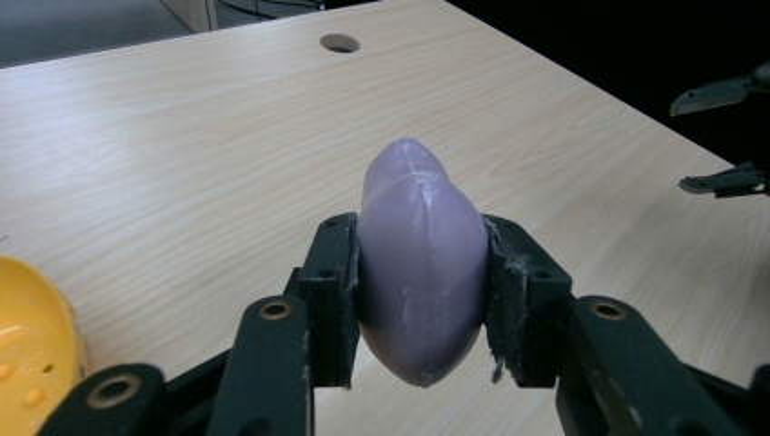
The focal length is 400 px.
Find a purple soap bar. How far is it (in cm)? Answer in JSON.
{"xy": [420, 226], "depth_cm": 8.0}
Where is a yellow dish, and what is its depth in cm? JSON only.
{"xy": [44, 360], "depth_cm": 18.8}
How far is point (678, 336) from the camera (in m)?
0.285
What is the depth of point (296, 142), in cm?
35.7
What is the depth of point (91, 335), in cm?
22.1
